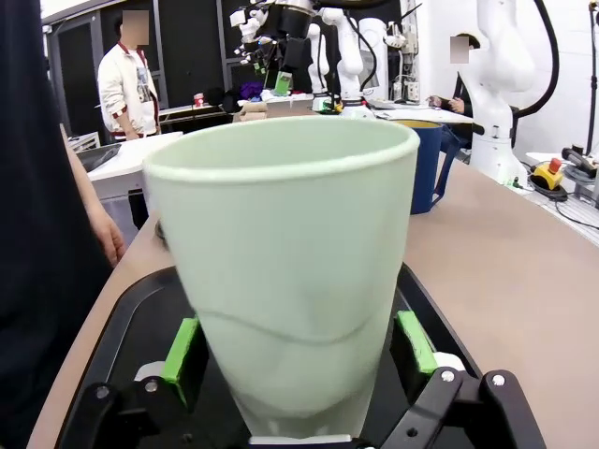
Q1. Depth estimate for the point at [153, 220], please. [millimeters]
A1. It's about 476 millimeters away.

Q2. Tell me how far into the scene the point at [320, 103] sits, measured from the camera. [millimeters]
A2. Estimated at 2470 millimeters.

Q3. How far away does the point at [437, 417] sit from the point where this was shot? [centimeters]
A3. That's 7.5 centimeters.

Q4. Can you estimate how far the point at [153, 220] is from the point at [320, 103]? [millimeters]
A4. The distance is about 2241 millimeters.

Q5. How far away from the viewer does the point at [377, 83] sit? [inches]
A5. Looks like 117.3 inches.

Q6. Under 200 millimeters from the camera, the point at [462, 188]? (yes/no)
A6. No

